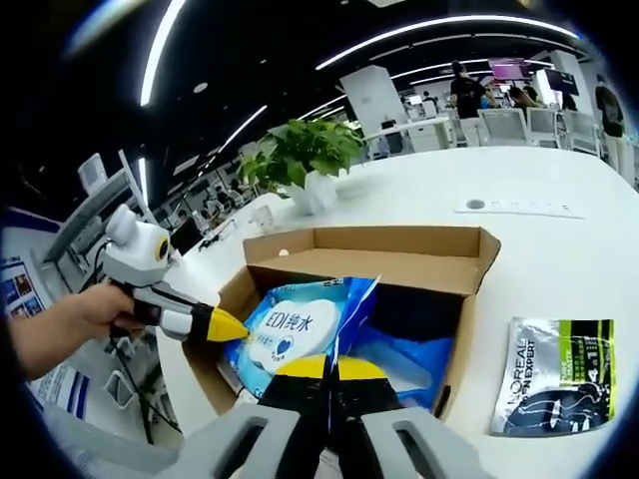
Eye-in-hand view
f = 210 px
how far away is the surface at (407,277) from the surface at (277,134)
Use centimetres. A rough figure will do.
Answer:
48 cm.
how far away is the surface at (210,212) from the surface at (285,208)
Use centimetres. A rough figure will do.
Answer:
570 cm.
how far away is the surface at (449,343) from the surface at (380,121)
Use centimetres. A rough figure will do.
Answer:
577 cm.
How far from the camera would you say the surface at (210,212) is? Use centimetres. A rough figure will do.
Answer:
542 cm.
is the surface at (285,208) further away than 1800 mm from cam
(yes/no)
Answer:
No.
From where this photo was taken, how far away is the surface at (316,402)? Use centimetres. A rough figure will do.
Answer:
6 cm.
